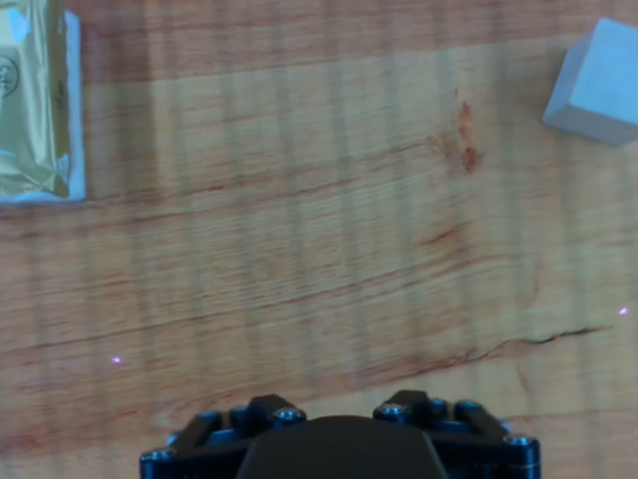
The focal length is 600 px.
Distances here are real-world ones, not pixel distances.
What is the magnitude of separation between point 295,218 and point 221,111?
9.6cm

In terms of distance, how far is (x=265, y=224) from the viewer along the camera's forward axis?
1.456 ft

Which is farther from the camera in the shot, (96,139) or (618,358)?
(96,139)

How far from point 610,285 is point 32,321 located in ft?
1.393

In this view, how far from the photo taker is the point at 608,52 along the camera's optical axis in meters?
0.365

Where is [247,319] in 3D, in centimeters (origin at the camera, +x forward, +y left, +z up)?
(44.5, 5.2, -5.9)

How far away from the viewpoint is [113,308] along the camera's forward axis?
1.487ft

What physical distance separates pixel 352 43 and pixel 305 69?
0.130ft

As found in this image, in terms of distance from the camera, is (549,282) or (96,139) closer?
(549,282)

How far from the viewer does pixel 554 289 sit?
0.426 m

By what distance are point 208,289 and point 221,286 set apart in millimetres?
10

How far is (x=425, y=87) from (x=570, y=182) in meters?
0.125

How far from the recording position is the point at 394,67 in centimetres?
43.5

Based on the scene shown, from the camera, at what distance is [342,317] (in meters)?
0.439

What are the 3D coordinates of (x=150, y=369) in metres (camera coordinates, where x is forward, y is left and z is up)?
(0.451, 0.125, -0.096)

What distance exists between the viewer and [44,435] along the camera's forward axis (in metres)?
0.458

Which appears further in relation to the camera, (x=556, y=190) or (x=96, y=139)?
(x=96, y=139)

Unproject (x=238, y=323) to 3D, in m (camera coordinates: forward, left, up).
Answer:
(0.446, 0.059, -0.062)

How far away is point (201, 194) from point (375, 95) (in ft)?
0.483

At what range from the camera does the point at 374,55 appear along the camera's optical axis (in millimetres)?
437

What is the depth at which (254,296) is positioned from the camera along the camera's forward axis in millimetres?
444
